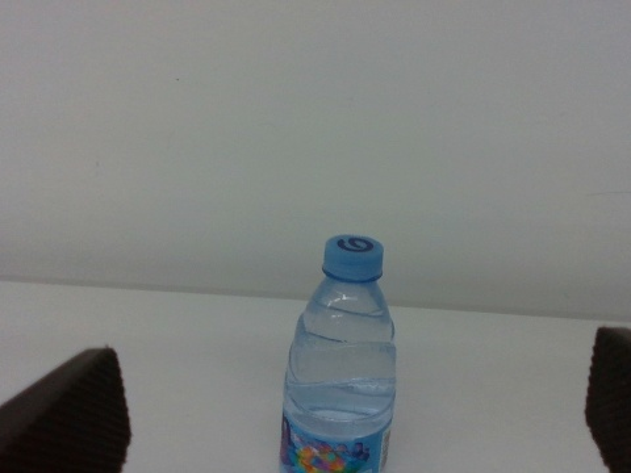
Of pixel x=32, y=128 and pixel x=20, y=329, which has the smaller depth?
a) pixel x=32, y=128 b) pixel x=20, y=329
b) pixel x=20, y=329
Pixel x=527, y=134 is how far from the camera?
a) 14.9 cm b) 122.7 cm c) 30.1 cm d) 60.8 cm
d) 60.8 cm
how about pixel x=379, y=111, is it farther than 30 cm from the camera
a) Yes b) No
a) Yes
What is the distance between the camera and pixel x=57, y=310?
a) 56.5 cm b) 111.8 cm c) 79.5 cm
a) 56.5 cm
